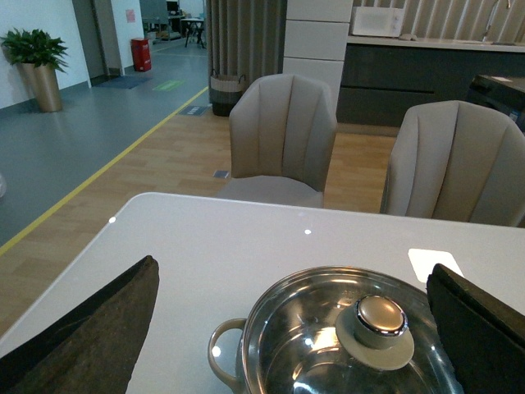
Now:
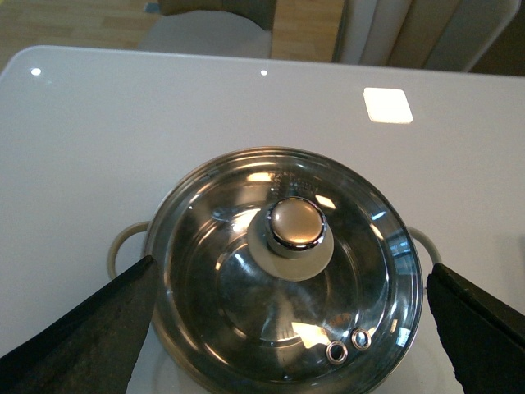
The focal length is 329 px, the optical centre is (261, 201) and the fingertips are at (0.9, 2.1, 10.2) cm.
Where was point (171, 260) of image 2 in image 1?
[261, 359]
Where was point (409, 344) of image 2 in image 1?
out of view
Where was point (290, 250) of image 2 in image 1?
[378, 335]
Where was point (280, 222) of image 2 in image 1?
[367, 312]
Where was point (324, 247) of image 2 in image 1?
[405, 343]
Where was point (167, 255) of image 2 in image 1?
[259, 354]
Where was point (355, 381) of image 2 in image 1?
out of view
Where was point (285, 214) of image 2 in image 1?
[371, 306]
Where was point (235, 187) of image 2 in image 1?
[316, 300]
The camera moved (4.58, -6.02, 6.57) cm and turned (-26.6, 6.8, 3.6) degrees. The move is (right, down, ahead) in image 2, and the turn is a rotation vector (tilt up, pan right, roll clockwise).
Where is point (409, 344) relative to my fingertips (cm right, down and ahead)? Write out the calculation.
In image 1: out of view, so can't triangulate
Depth by eye ~ 27.6 cm
Right of the camera ~ 12.6 cm
Down from the camera ~ 12.1 cm
Offset = (right, down, depth) - fingertips = (12.6, 12.1, 27.6) - (0.9, 2.1, 10.2) = (11.7, 10.0, 17.4) cm
If I closed now, would that point be between the fingertips? no
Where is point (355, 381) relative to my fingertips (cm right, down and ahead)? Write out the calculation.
In image 1: out of view, so can't triangulate
Depth by eye ~ 26.1 cm
Right of the camera = (x - centre x) * depth / focal length = (355 - 261) * 26.1 / 329 = 7.5 cm
Down from the camera = (y - centre y) * depth / focal length = (381 - 201) * 26.1 / 329 = 14.3 cm
Offset = (right, down, depth) - fingertips = (7.5, 14.3, 26.1) - (0.9, 2.1, 10.2) = (6.6, 12.2, 15.9) cm
If I closed now, would that point be between the fingertips? no
